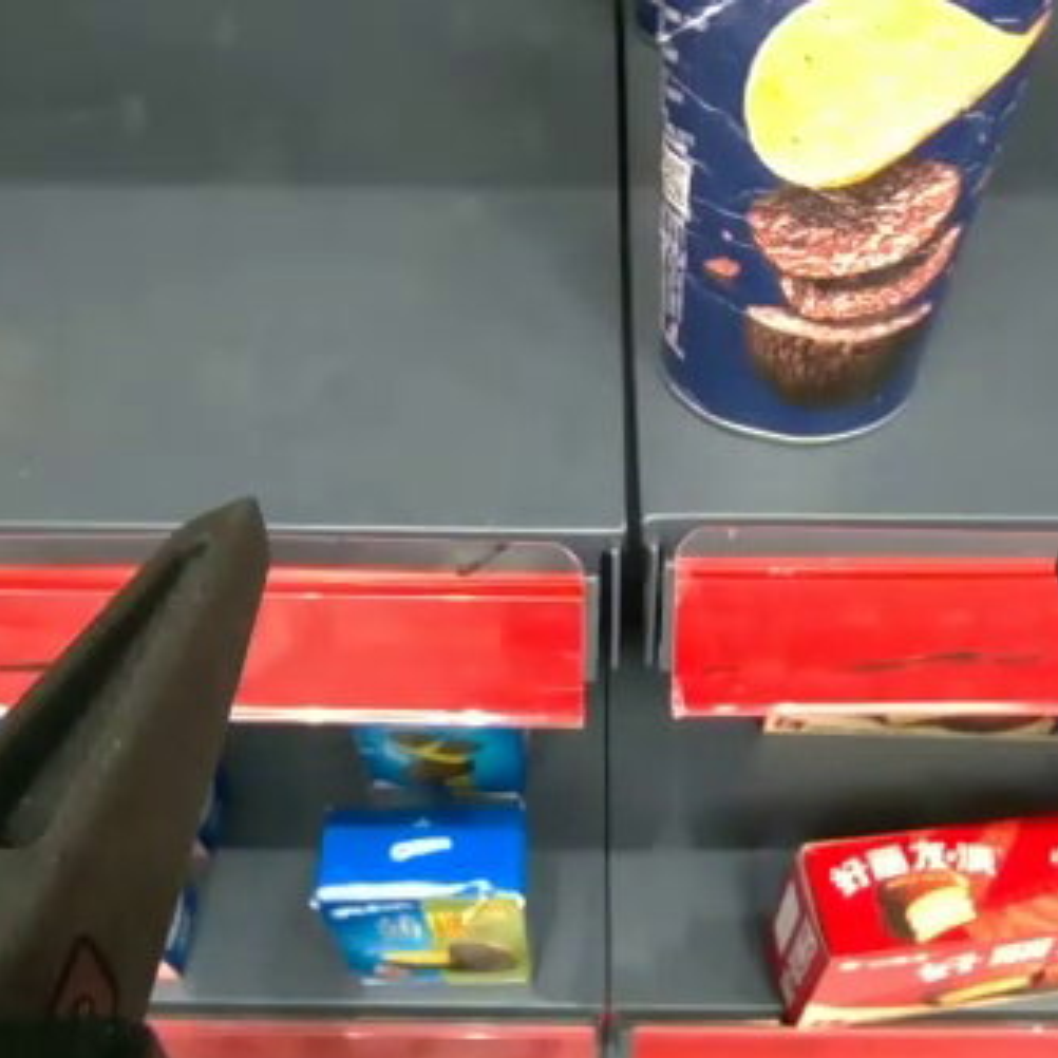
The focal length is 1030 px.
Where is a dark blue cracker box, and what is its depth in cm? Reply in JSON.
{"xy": [422, 866], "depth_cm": 48.1}
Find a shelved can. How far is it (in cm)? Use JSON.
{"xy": [837, 96], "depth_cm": 20.1}
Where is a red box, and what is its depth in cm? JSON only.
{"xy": [942, 917], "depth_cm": 49.4}
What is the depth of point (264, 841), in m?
0.603
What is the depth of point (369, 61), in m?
0.374
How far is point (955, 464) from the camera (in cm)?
26.2
